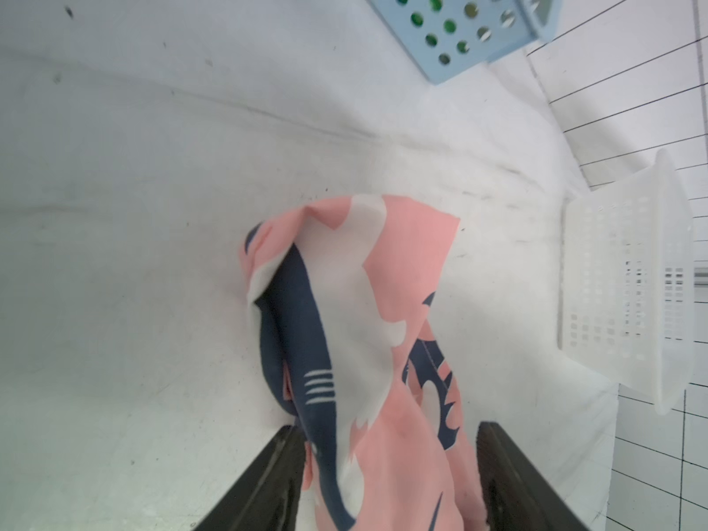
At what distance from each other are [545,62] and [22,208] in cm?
47.9

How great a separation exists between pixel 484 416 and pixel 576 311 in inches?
7.97

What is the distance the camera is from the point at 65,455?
0.387ft

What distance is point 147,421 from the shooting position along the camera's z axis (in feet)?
0.435

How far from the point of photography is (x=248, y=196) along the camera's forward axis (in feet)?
0.502

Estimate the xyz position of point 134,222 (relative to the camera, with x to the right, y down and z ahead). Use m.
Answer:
(-0.090, -0.017, 0.129)

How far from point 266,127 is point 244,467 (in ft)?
0.548

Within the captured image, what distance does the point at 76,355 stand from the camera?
119 mm

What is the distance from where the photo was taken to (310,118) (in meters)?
0.172

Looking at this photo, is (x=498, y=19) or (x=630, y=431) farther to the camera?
(x=630, y=431)

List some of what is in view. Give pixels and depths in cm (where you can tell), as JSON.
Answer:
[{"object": "white table", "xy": [103, 276], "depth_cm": 12.3}, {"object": "shorts", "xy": [356, 298]}, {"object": "blue basket", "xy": [461, 42], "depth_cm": 18.7}]

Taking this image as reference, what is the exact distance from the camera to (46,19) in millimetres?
116

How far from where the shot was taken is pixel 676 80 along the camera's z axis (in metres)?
0.315

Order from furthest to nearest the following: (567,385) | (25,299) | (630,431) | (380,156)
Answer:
(630,431)
(567,385)
(380,156)
(25,299)

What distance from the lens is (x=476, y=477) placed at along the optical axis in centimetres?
21.4

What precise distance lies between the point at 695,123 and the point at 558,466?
0.450 metres

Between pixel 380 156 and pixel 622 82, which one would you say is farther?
pixel 622 82

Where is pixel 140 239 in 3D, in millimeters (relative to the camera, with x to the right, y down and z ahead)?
(-88, -10, 129)
